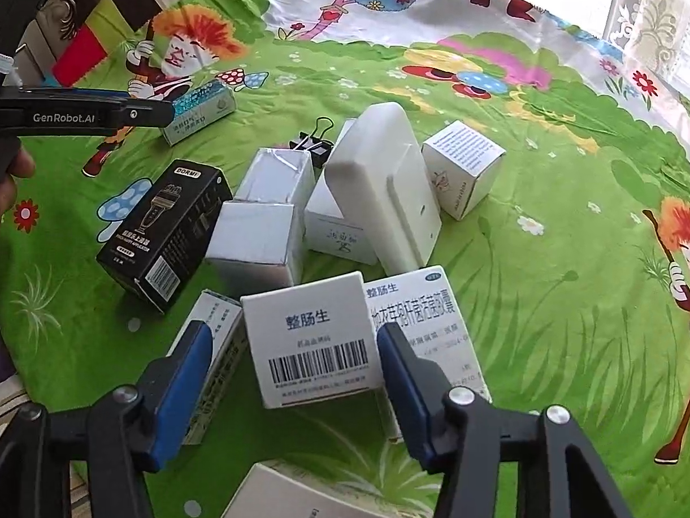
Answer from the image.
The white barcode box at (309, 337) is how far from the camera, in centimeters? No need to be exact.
10 cm
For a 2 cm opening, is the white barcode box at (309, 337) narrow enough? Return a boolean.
False
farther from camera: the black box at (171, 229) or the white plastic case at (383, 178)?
The black box
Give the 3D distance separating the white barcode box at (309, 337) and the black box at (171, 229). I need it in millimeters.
105 mm
